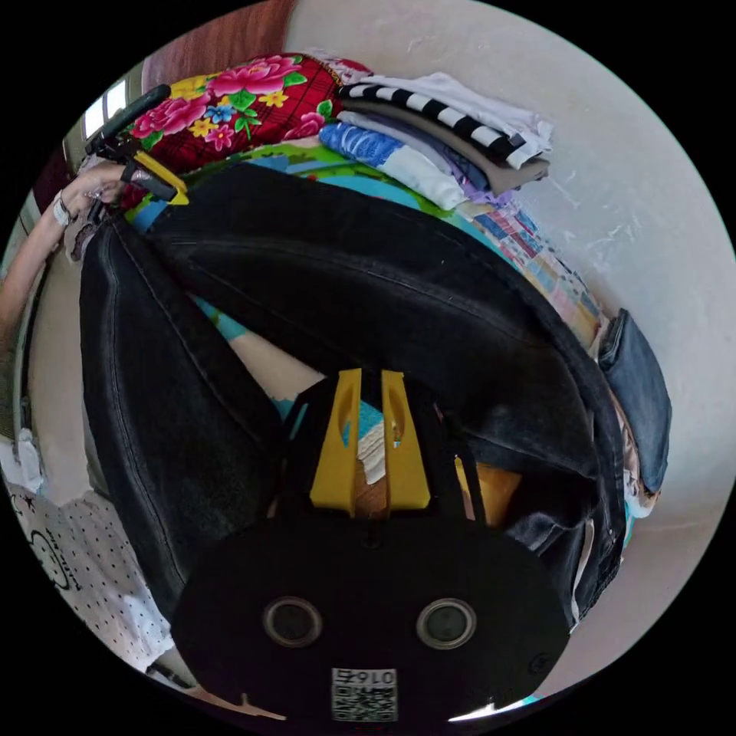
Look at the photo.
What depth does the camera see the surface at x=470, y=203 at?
That's 50.3 centimeters.
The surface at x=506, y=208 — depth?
57.6 centimeters or so.
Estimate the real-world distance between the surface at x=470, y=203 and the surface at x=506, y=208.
approx 24.5 centimeters
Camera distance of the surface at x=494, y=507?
I'd estimate 21.5 centimeters.
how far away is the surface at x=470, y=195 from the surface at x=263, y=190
It comes to 52.1 centimeters.
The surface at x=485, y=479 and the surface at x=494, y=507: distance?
About 4.2 centimeters, straight-line.
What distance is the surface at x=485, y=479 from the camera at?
Close to 22.9 centimeters.
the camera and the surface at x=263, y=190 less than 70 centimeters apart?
Yep
